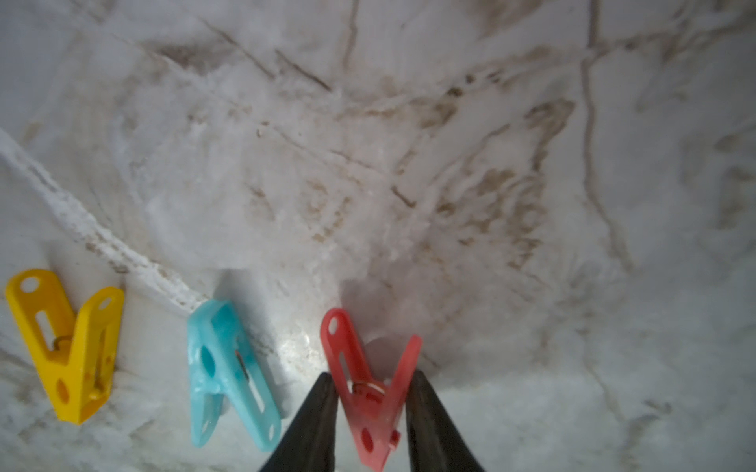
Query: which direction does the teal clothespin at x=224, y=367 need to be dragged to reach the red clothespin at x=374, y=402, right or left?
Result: Right
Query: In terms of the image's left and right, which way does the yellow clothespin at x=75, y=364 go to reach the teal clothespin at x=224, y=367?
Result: Right
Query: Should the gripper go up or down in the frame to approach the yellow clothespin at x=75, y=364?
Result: Up
